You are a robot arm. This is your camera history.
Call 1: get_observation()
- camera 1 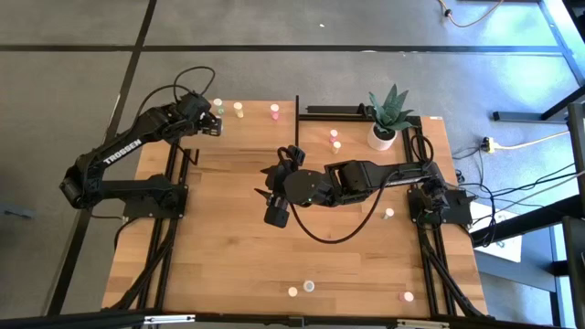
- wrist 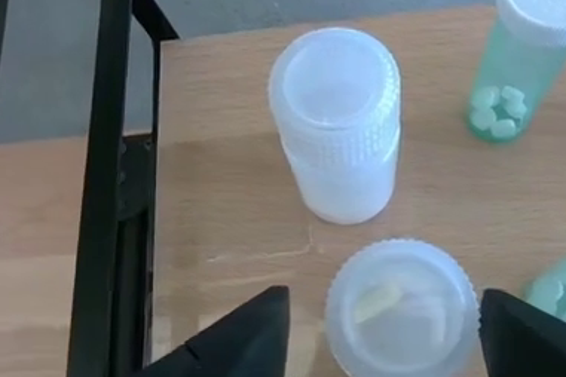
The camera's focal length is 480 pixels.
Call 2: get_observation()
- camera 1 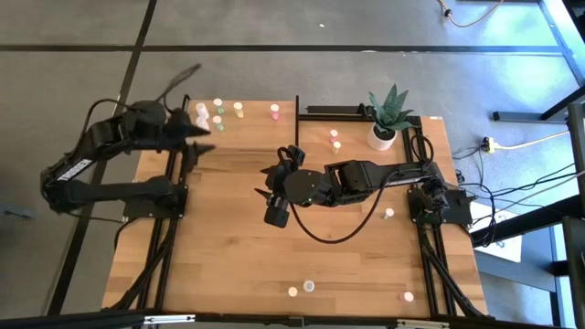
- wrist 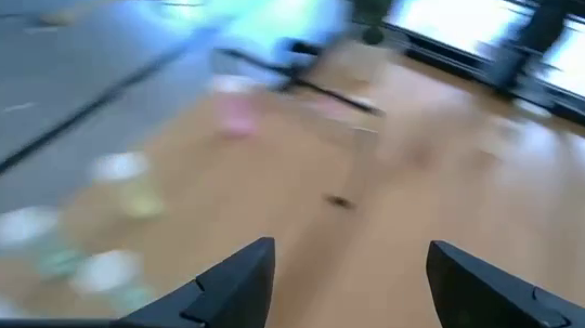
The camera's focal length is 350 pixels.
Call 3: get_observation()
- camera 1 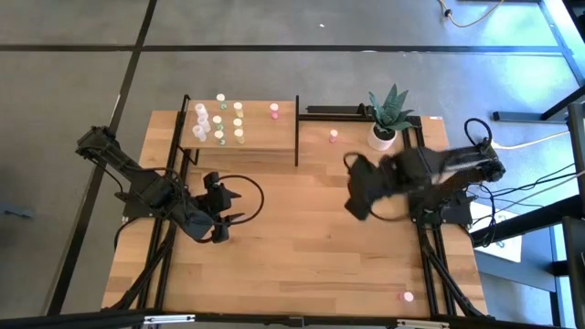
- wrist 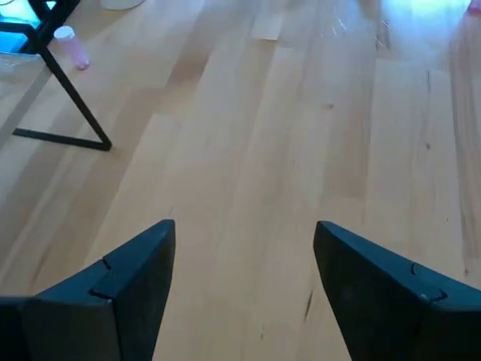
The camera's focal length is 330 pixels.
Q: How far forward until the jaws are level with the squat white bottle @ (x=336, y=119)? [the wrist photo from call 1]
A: Approx. 1.5 centimeters.
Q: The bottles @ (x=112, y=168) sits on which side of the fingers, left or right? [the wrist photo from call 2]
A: Left.
